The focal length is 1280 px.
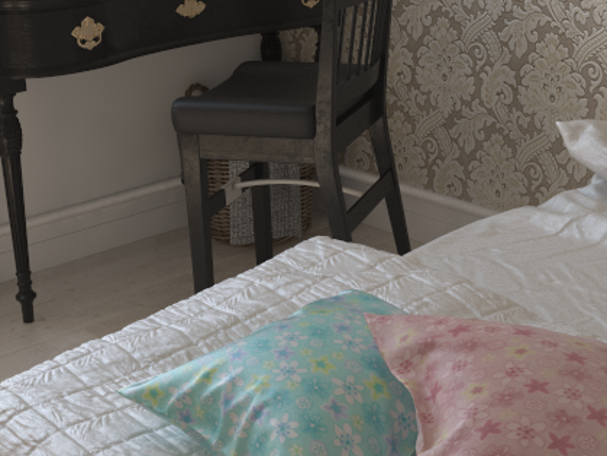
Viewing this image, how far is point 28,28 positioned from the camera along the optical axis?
2.97m

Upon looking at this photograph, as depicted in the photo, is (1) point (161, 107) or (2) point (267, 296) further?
(1) point (161, 107)

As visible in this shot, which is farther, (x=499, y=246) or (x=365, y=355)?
(x=499, y=246)

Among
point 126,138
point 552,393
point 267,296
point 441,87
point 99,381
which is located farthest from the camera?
point 126,138

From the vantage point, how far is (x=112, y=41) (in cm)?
310

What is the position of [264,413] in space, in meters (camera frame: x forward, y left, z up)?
(1.45, 0.04, -0.20)

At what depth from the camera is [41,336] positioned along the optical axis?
3.18m

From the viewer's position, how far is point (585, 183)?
3.12 metres

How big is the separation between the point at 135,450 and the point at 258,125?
1360 mm

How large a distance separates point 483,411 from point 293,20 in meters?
2.25

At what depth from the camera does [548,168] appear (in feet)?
10.5

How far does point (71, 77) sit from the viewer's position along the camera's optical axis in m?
3.53

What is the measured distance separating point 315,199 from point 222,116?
1126 mm

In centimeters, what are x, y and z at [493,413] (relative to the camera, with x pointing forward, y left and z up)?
(132, -19, -19)

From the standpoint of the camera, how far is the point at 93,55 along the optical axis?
10.0ft

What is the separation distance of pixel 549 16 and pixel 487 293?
1388mm

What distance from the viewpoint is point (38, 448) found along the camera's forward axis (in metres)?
1.63

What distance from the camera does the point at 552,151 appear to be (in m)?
3.18

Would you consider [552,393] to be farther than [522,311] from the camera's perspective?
No

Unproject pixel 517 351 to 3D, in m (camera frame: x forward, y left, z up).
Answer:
(1.39, -0.23, -0.13)

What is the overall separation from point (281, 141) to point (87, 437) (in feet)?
4.40

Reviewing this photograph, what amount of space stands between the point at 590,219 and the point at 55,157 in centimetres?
178

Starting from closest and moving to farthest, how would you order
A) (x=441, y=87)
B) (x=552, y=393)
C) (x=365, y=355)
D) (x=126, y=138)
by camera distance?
(x=552, y=393) → (x=365, y=355) → (x=441, y=87) → (x=126, y=138)
